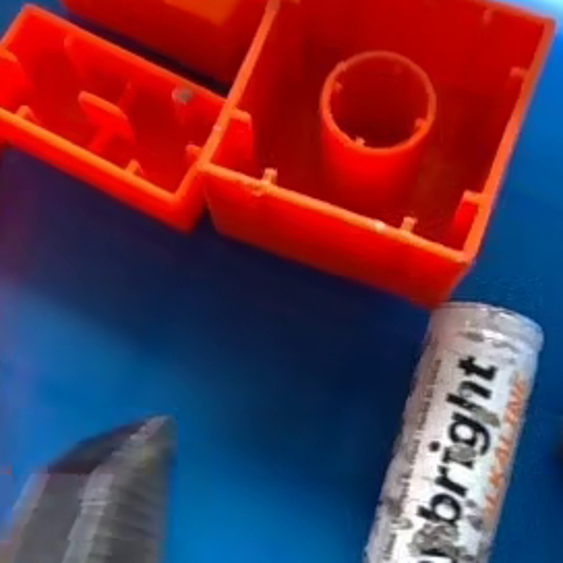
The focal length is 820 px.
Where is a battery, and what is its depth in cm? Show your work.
Position in the image: (437, 510)
Edge pixels: (380, 499), (495, 527)
Span in pixels = √((495 - 380)² + (527 - 499)²) = 118 px
Real span ≈ 1.4 cm
Depth = focal length · real span / span in pixels = 820 · 1.4 / 118 = 9.7 cm
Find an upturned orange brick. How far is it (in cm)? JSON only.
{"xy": [369, 116], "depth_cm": 10.8}
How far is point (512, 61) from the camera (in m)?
0.10
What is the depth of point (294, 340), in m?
0.12
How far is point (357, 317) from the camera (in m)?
0.12
